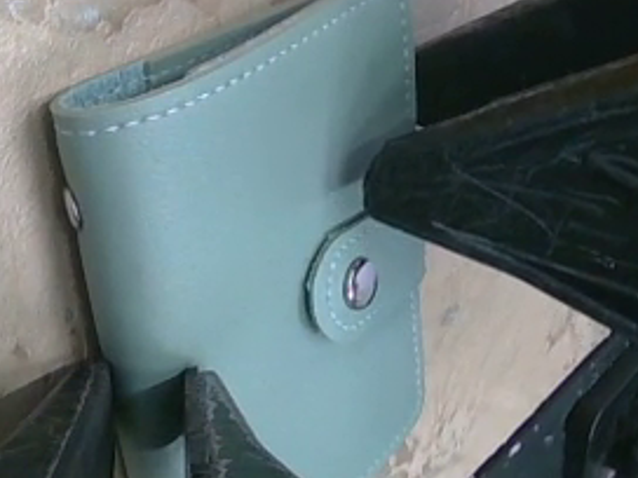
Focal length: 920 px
**Question:** what depth is the spot at (355, 115) at
Measure in inches.
**Answer:** Around 6.4 in.

**Question:** what depth is the spot at (559, 277) at
Measure in inches.
**Answer:** Around 6.1 in.

**Question:** what depth is the spot at (294, 465) at
Measure in inches.
**Answer:** Around 7.0 in.

**Question:** what depth is the spot at (371, 226) at
Measure in inches.
**Answer:** Around 6.9 in.

**Question:** what depth is the spot at (374, 69) at
Measure in inches.
**Answer:** Around 6.4 in.

**Question:** what depth is the spot at (329, 345) at
Measure in inches.
**Answer:** Around 6.9 in.

